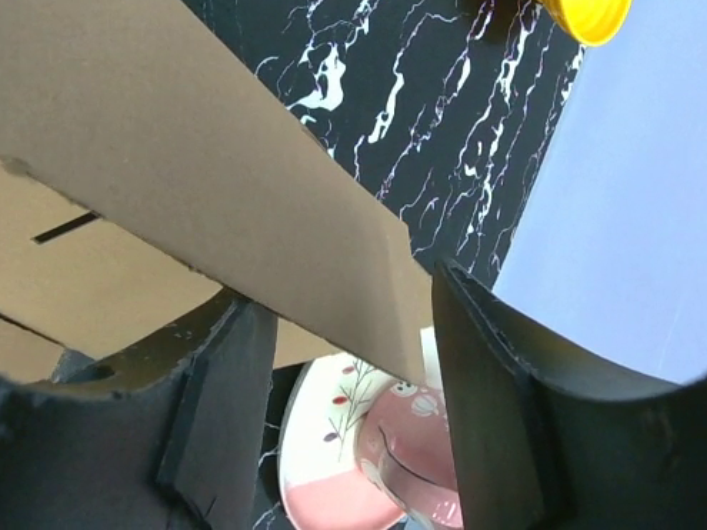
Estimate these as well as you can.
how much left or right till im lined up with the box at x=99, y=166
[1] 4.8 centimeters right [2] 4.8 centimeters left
[2] 4.8 centimeters left
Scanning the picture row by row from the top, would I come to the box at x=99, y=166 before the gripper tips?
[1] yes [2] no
[1] yes
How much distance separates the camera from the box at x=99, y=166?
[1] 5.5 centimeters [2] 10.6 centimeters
[2] 10.6 centimeters
